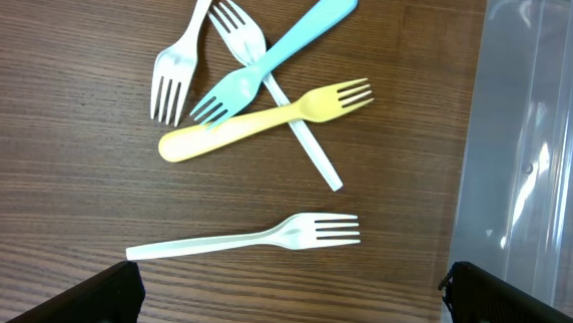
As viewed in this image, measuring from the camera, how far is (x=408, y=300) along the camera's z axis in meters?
0.247

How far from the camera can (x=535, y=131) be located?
10.16 inches

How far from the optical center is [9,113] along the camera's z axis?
0.235m

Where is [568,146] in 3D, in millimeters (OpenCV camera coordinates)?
(234, -12, 259)

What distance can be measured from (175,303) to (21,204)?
129 millimetres

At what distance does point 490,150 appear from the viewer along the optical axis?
25.6 cm

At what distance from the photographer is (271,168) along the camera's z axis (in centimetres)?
24.5

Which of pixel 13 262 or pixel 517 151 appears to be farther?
pixel 517 151

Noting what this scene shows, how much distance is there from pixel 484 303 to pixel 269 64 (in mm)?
200

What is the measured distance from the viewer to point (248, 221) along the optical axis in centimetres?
24.2

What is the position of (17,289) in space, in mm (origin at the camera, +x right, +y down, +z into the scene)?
(-187, 89, 231)

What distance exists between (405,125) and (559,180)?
13.9cm

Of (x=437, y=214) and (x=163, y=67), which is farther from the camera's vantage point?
(x=437, y=214)

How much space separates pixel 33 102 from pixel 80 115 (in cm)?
3.3

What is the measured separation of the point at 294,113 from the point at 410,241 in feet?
0.437

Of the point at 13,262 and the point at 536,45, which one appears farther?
the point at 536,45

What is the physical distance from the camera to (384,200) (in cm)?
24.9

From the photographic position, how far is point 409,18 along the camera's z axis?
257mm

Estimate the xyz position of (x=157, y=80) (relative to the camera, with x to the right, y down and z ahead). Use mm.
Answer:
(-89, -56, 228)

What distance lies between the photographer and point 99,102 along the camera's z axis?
23.9 cm

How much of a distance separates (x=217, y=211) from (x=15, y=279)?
14.6cm
